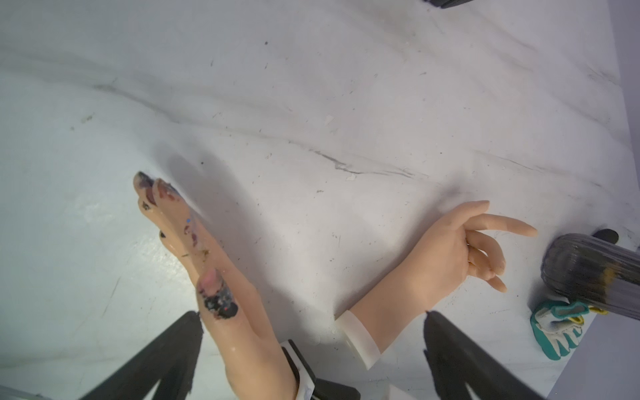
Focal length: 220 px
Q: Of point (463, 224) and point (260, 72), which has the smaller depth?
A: point (260, 72)
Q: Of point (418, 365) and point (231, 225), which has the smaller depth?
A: point (231, 225)
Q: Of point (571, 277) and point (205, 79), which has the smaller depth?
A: point (205, 79)
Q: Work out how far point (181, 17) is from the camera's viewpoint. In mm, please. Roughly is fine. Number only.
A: 152
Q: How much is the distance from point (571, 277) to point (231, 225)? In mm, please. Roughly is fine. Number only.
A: 512
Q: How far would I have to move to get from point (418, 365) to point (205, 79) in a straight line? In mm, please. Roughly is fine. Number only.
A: 398
